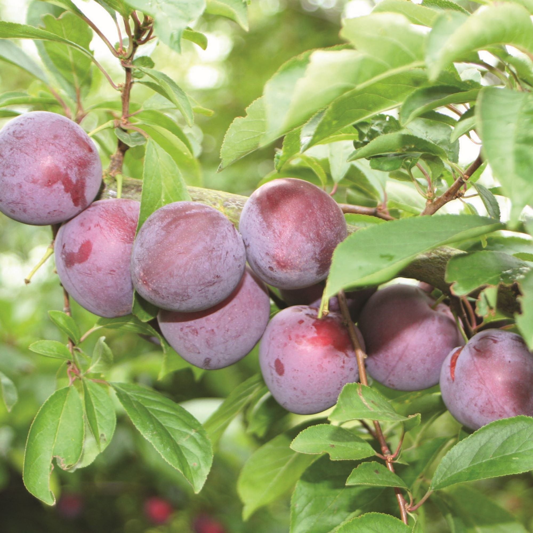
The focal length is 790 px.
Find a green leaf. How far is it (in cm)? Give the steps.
Location: (397, 246)
Opposite edges: (328, 275), (492, 219)
Size in the image = √((492 − 328)² + (275 − 219)²) = 173 px
Physical size ≈ 6.5 cm
Distance from the camera = focal length × physical size / size in the image = 790 × 6.5 / 173 = 29.7 cm
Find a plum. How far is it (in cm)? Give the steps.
Location: (98, 257)
Opposite edges: (95, 313), (103, 200)
Size in the image = √((103 − 95)² + (313 − 200)²) = 113 px
Physical size ≈ 5.3 cm
Distance from the camera = focal length × physical size / size in the image = 790 × 5.3 / 113 = 37.1 cm
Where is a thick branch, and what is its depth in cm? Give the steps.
Location: (417, 269)
Opposite edges: (107, 180), (516, 295)
Size in the image = √((516 − 107)² + (295 − 180)²) = 425 px
Physical size ≈ 20.9 cm
Distance from the camera = focal length × physical size / size in the image = 790 × 20.9 / 425 = 38.8 cm
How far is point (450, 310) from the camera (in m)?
0.417
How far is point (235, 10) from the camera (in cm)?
34.6
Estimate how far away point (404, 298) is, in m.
0.406
